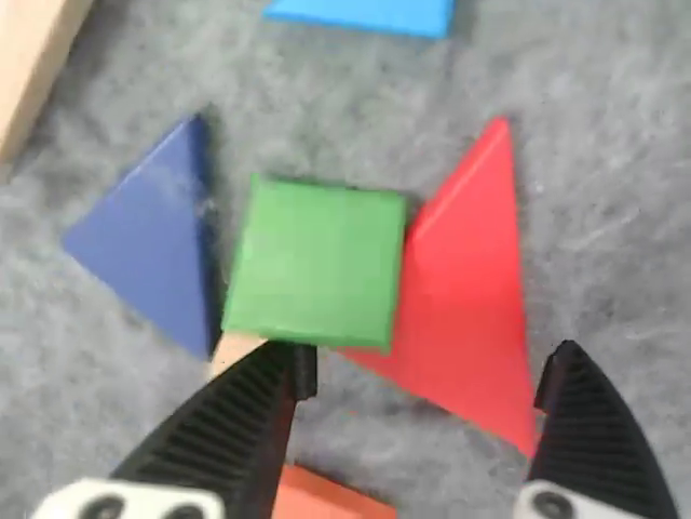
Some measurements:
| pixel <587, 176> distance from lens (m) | 0.11 |
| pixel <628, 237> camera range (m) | 0.12 |
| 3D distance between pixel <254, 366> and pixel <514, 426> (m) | 0.08 |
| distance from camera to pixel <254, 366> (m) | 0.11 |
